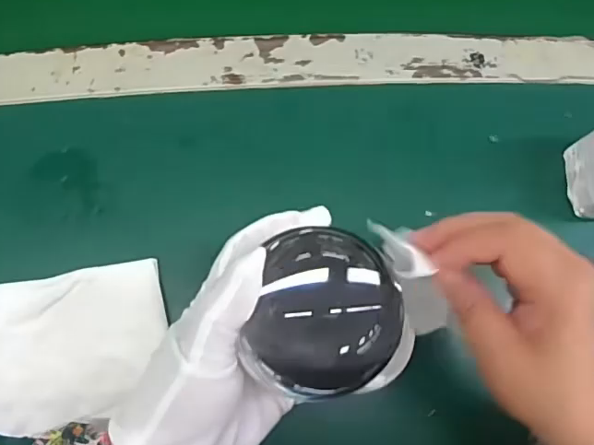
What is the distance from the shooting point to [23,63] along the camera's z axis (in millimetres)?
363

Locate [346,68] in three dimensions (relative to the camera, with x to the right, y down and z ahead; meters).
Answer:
(0.035, -0.109, 0.391)

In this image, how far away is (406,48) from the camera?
402 mm

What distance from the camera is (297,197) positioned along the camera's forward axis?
14.63 inches

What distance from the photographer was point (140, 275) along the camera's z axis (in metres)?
0.336

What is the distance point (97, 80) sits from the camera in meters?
0.369

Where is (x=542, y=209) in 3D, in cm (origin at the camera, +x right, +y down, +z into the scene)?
(18.1, -0.7, 39.3)

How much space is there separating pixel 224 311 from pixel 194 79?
209 mm

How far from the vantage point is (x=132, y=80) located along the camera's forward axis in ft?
1.215

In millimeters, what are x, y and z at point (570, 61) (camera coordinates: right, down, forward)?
(228, -130, 419)

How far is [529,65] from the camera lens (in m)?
0.414

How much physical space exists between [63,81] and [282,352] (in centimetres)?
25.6

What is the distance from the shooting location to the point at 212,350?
0.735 feet

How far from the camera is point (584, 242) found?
1.290 feet
